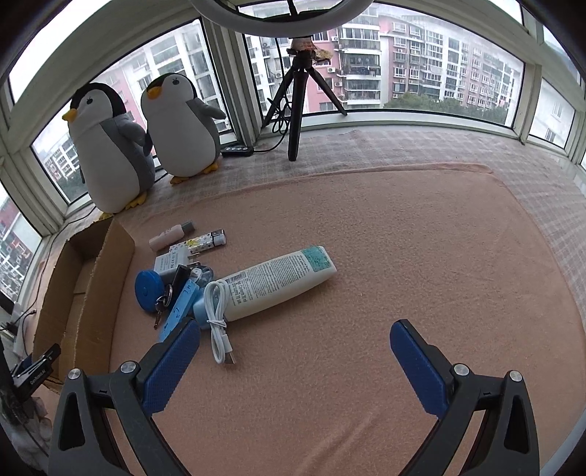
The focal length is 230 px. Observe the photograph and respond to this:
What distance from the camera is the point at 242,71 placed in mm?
305

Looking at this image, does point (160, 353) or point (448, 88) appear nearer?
point (160, 353)

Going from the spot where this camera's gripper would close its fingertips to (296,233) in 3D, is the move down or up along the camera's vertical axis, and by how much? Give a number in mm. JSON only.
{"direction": "up", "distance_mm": 61}

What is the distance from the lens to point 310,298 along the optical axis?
21.7 cm

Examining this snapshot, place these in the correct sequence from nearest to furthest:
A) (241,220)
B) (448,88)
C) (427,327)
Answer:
(427,327)
(241,220)
(448,88)

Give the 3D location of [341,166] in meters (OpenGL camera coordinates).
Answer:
(0.075, 0.141, -0.341)

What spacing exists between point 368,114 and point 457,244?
37.5 cm

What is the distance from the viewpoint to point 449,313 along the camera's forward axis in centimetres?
18.2

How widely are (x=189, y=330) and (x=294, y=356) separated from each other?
116mm

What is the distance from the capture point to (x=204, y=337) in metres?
0.21

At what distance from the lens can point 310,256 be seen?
220 millimetres

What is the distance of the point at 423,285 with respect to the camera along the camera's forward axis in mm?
206

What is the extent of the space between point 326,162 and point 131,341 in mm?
392

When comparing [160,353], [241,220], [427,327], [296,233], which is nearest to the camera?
[160,353]

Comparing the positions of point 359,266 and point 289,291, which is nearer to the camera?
point 289,291

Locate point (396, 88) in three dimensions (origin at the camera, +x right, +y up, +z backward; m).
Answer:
(0.241, 0.393, -0.389)

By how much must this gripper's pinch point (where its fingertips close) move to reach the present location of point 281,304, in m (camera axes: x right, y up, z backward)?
(-0.014, -0.013, -0.089)

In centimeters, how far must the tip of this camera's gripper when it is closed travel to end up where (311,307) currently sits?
8.6

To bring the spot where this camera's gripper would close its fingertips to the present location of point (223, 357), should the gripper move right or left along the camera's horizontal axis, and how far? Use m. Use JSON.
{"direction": "left", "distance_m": 0.063}

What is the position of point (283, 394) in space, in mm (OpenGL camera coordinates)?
(-10, -120, -168)

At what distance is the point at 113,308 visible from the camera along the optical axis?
0.735 feet

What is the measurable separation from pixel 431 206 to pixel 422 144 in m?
0.20

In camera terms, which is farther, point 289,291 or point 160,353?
point 289,291

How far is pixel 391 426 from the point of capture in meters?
0.14

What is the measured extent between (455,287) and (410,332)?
0.16m

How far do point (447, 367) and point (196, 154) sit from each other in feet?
1.41

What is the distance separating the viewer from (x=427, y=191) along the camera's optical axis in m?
0.28
